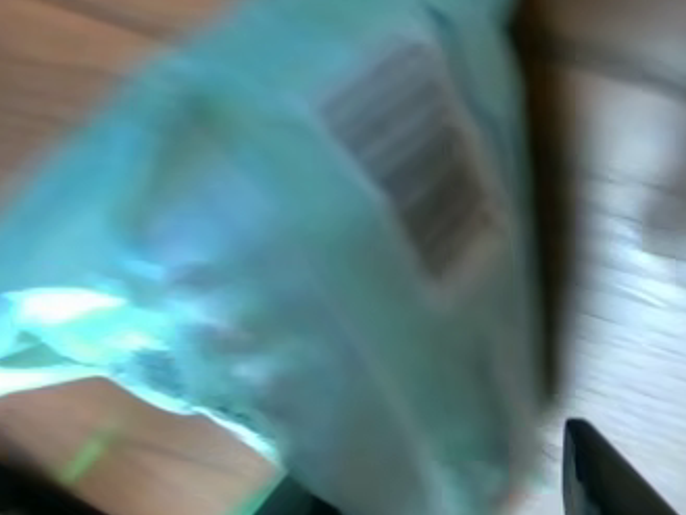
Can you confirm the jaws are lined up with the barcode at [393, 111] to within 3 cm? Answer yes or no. no
